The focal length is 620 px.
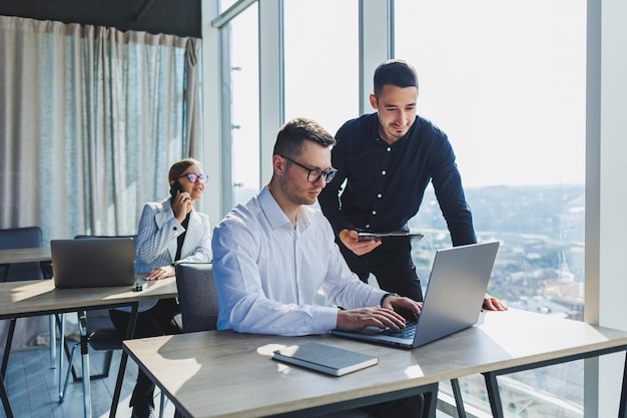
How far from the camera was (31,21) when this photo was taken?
16.4 feet

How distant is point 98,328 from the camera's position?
3371 mm

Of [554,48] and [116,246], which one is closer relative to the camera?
[554,48]

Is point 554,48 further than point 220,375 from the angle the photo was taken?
Yes

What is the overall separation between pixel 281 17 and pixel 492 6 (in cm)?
219

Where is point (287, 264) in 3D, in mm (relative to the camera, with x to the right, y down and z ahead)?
(-86, 185, 2064)

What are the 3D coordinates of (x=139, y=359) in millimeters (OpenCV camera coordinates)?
(-432, 374, 1532)

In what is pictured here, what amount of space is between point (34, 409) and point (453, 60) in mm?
2991

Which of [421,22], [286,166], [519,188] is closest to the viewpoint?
[286,166]

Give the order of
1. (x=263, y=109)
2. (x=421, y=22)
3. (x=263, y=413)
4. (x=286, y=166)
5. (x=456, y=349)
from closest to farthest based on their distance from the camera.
(x=263, y=413) < (x=456, y=349) < (x=286, y=166) < (x=421, y=22) < (x=263, y=109)

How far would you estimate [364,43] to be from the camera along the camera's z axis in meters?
3.31

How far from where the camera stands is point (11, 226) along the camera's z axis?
498 cm

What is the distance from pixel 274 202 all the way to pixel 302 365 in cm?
75

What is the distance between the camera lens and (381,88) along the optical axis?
7.70 feet

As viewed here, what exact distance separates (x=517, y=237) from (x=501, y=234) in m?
0.10

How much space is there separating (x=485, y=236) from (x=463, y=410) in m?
0.79

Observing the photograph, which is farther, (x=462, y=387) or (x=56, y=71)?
(x=56, y=71)

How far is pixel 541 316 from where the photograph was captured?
6.66 ft

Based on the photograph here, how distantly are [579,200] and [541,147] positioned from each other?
27 centimetres

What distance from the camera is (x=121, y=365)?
229cm

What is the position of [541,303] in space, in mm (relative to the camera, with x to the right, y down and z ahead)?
(896, 370, 2422)

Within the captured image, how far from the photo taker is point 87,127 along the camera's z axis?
17.1 ft

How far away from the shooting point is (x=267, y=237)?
6.68ft
